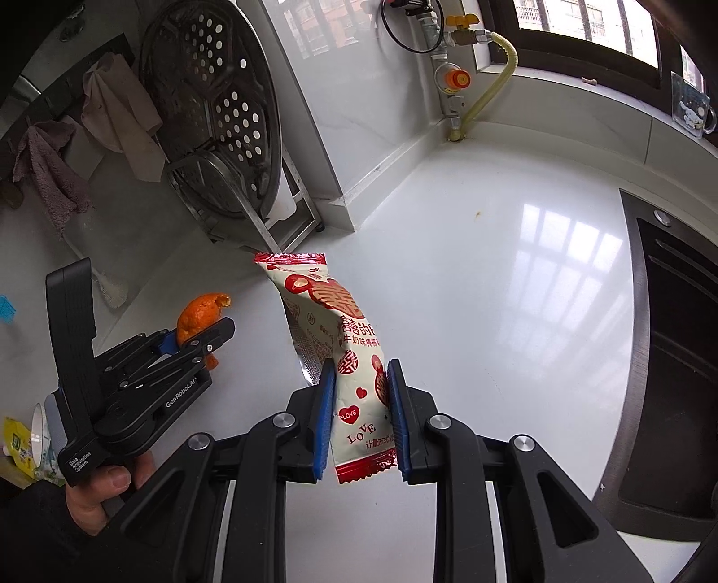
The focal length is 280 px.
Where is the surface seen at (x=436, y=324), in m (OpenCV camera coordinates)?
(0.064, 0.015, 0.226)

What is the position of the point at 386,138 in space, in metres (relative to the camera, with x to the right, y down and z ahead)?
(0.036, -0.231, 0.329)

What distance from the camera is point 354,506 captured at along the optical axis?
15.5 cm

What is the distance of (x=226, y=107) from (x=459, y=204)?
0.280m

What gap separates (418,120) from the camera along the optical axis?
14.61 inches

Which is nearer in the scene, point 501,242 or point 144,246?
point 501,242

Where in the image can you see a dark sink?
(673, 350)

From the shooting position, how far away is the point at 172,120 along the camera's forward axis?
0.738ft

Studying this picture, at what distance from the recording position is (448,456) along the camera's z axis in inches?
2.46

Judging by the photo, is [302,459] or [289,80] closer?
[302,459]

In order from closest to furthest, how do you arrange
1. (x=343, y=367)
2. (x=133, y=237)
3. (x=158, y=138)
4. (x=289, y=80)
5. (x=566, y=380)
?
(x=343, y=367) < (x=566, y=380) < (x=289, y=80) < (x=158, y=138) < (x=133, y=237)

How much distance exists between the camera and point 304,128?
9.42 inches

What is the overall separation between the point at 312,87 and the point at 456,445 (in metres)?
0.307

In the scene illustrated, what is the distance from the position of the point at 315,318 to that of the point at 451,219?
238 mm

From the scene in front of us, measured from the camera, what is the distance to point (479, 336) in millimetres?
208

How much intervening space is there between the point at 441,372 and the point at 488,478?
13.8cm

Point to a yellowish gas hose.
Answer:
(499, 84)

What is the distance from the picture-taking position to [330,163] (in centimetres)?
27.6

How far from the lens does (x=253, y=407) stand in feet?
0.732

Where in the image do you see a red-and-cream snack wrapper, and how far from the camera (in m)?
(340, 340), 0.113 m
